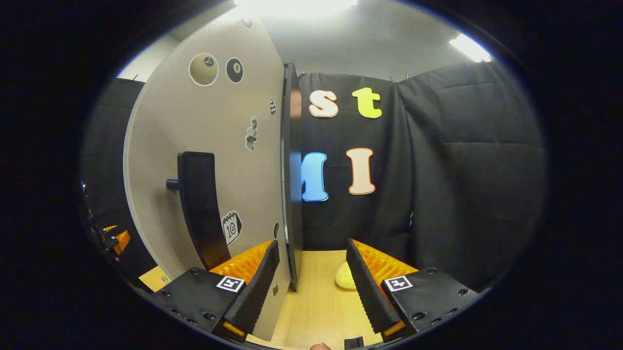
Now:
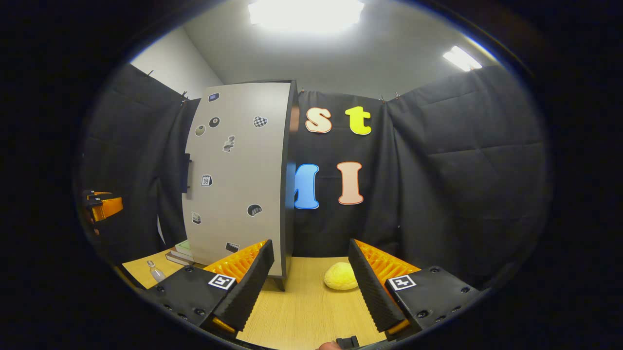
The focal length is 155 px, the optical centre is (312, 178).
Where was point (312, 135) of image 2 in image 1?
[317, 120]
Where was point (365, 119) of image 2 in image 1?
[374, 101]
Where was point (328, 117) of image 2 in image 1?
[334, 100]
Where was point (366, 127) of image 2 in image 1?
[376, 109]
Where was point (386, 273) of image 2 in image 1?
on the gripper
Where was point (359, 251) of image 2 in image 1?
on the gripper
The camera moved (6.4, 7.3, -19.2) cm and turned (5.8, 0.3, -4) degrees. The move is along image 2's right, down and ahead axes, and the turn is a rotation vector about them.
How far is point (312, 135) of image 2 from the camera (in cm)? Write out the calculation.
In image 1: (317, 120)
Lens distortion: too large to triangulate
Estimated depth ≈ 113.1 cm
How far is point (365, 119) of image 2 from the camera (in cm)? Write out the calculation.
In image 1: (374, 101)
Lens distortion: too large to triangulate
Estimated depth ≈ 122.0 cm
